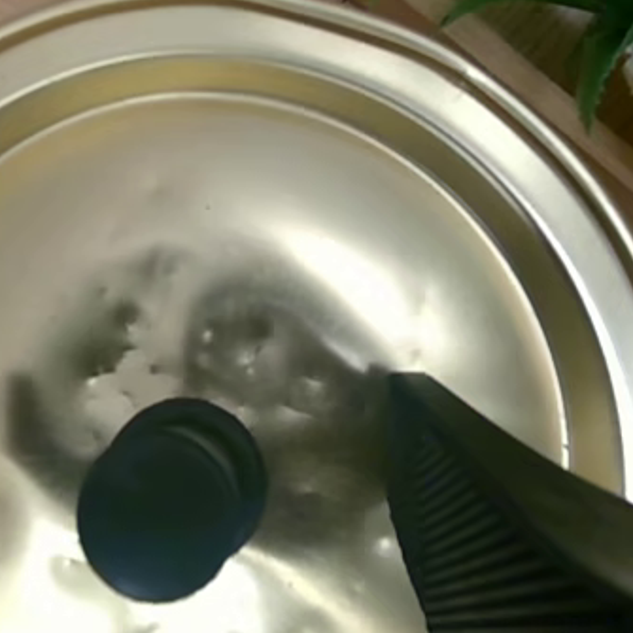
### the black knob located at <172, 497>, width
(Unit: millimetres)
23 millimetres

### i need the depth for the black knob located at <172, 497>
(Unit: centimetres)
10.1 centimetres

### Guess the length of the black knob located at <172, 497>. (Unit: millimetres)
32 millimetres

